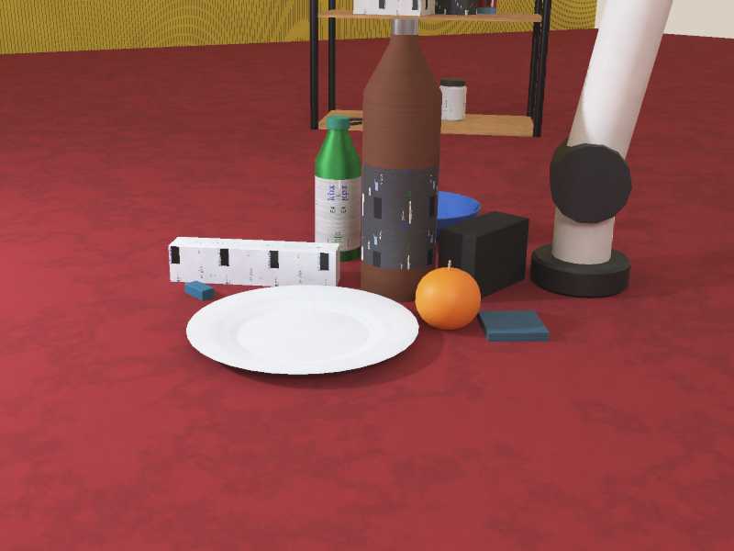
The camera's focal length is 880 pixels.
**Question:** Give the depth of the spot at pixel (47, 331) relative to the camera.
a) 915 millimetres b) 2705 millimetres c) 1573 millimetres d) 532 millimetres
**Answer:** a) 915 millimetres

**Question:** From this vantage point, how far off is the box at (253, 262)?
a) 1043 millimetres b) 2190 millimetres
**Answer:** a) 1043 millimetres

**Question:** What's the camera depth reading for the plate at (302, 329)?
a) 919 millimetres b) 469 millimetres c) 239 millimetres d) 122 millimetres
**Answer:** a) 919 millimetres

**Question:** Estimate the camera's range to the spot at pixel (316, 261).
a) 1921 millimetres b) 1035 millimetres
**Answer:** b) 1035 millimetres

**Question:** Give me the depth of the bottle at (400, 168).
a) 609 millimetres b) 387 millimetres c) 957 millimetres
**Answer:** c) 957 millimetres

